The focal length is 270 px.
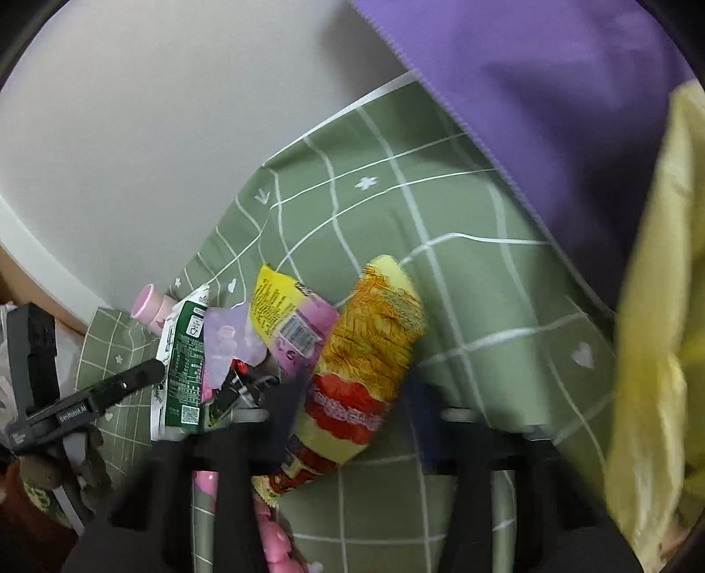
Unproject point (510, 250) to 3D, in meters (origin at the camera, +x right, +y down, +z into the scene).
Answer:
(0.081, -0.023, 0.122)

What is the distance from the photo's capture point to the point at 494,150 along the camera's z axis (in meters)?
0.123

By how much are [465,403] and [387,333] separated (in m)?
0.050

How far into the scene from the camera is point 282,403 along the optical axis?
89mm

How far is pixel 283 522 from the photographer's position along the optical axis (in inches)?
4.88

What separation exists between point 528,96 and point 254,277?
0.259 metres

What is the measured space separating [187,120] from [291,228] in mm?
147

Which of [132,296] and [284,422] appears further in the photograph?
[132,296]

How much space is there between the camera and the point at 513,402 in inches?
3.65

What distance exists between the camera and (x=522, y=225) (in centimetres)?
12.8

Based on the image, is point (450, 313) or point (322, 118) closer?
point (450, 313)

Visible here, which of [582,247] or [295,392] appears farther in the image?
[582,247]

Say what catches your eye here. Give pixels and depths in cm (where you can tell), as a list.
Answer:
- yellow bag [660, 330]
- orange-and-yellow snack packet [369, 353]: 10.7 cm
- green checked cloth [463, 211]: 12.8 cm

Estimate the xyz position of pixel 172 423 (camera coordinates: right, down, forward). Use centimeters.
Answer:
(-15.6, 11.2, 17.9)

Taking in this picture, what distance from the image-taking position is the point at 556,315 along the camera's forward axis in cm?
10.9

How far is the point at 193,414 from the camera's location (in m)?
0.197

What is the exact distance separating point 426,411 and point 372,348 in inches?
1.32

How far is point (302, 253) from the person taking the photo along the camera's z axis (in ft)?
0.613
